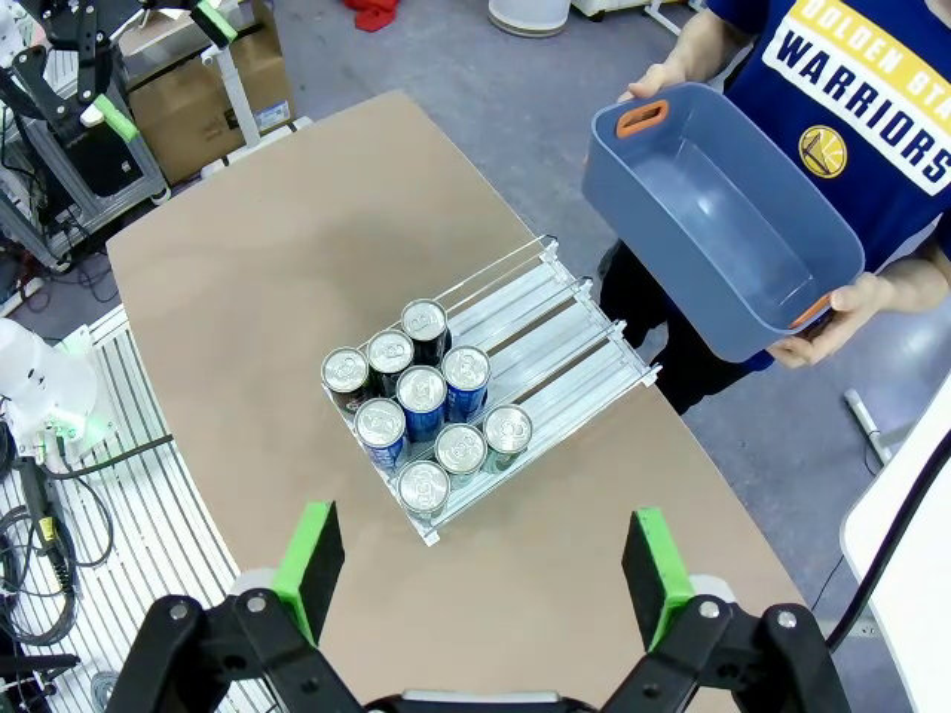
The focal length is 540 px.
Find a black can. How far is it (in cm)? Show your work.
Position in the image: (424, 320)
Endpoints: (410, 336), (447, 328)
Size in pixels = sqrt((447 - 410)^2 + (336 - 328)^2) = 38 px
True size ≈ 4.2 cm
Distance from the camera = focal length * true size / size in pixels = 540 * 4.2 / 38 = 59.7 cm
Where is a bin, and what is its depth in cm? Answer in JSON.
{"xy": [728, 223], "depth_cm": 55.3}
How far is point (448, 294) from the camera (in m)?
0.740
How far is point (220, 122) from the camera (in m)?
1.659
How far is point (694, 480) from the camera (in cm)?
67.4
